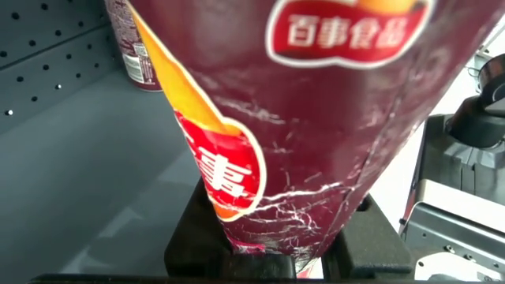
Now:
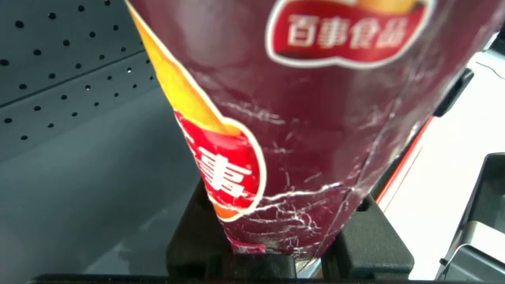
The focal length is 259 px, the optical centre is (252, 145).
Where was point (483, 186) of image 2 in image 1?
[427, 146]
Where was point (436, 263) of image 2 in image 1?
[398, 224]
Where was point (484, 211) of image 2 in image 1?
[430, 169]
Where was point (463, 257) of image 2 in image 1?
[418, 214]
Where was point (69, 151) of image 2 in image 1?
out of view
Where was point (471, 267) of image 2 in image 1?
[426, 222]
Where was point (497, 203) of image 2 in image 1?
[440, 160]
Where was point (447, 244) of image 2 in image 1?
[404, 204]
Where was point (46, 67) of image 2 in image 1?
out of view
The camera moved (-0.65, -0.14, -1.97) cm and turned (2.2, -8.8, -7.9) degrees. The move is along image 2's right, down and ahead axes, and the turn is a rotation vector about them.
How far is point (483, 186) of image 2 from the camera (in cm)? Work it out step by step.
Match in image 1: (427, 146)
Lens distortion: small
With the camera's turn undone = (427, 146) rotated by (-2.2, 8.8, 7.9) degrees = (490, 187)
Parallax in x = 490 - 483 = 7 px, too small to triangulate
Estimated depth: about 46.7 cm
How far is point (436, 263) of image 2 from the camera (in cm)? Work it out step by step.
Match in image 1: (398, 224)
Lens distortion: small
With the camera's turn undone = (398, 224) rotated by (-2.2, 8.8, 7.9) degrees = (443, 269)
Parallax in x = 443 - 436 = 7 px, too small to triangulate
Estimated depth: about 39.1 cm
